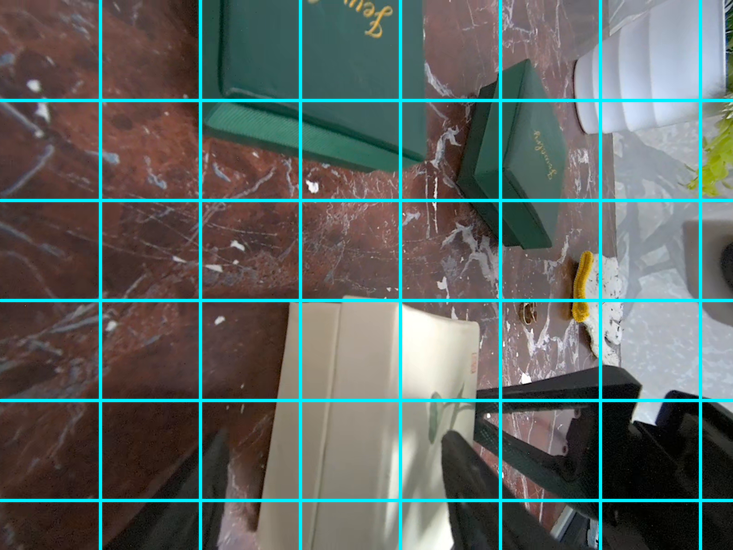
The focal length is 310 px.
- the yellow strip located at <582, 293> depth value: 0.380 m
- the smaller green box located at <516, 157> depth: 0.191 m
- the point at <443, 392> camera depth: 0.114 m
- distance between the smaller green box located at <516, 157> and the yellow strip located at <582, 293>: 0.261 m
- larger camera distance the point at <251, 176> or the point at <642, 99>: The point at <642, 99>
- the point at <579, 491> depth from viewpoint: 0.159 m
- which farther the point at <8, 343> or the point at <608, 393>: The point at <608, 393>
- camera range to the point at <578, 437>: 0.159 m
